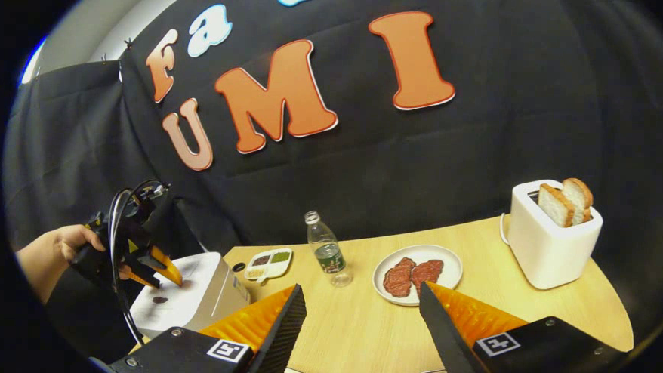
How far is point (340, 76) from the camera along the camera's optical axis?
0.562 metres

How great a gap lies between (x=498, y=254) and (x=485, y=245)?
0.047 metres

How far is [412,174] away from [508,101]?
0.347 meters

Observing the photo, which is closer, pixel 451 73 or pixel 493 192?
pixel 451 73

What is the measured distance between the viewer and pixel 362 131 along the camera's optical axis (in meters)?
0.609

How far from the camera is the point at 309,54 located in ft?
1.815

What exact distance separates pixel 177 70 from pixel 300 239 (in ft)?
2.835

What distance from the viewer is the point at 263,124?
681 mm

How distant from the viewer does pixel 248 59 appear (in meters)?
0.601

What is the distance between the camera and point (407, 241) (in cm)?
62.5

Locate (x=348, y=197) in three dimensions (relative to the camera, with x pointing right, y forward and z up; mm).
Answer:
(49, 707, -37)

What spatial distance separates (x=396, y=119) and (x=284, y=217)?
51.0 cm

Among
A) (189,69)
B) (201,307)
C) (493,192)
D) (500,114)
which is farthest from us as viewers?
(189,69)

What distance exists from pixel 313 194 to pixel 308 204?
0.046 m

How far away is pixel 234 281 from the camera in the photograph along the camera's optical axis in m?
0.487

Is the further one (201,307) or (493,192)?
(493,192)

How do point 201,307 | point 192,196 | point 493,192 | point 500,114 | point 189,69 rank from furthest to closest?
point 192,196
point 189,69
point 493,192
point 500,114
point 201,307

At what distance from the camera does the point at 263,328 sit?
0.093 meters

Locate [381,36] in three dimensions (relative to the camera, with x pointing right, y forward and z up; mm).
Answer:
(114, 486, 422)

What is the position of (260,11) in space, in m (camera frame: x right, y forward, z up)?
(-0.231, 0.523, 0.586)

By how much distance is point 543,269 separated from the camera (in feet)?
0.868

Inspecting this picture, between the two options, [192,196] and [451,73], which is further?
[192,196]

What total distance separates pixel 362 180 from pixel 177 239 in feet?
3.068
